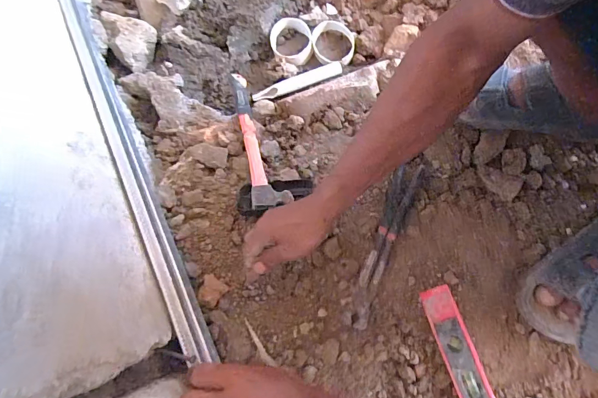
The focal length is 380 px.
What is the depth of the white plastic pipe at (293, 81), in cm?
75.7
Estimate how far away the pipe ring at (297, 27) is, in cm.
80.2
